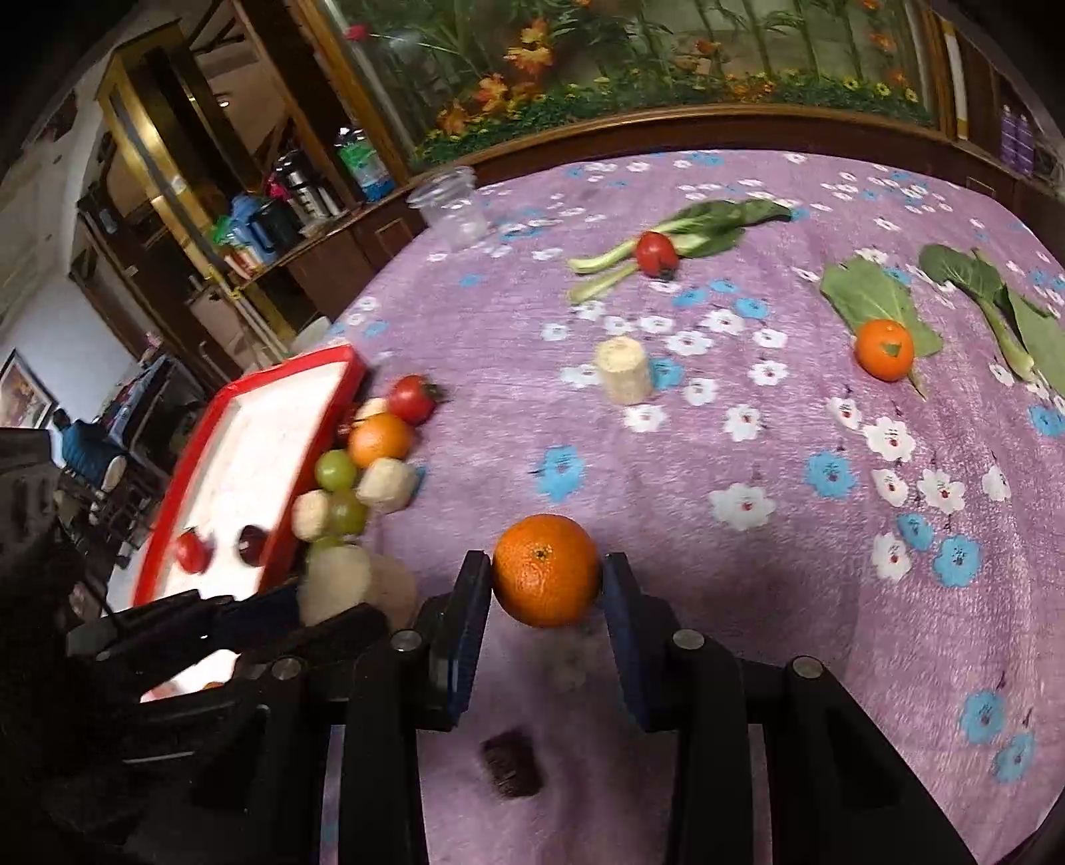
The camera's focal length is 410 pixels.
- How far into the scene is the leaf, counting from the camera, in centimetres? Leave out the unit.
= 18
- Is the corn chunk's width under 1 centimetre? True or false?
= False
- How far off is the corn chunk from whoever took this picture, in centimetres? Leave out the unit.
= 18
- what depth is the dark date at
(Unit: centimetres) Leave out the unit.
= 11
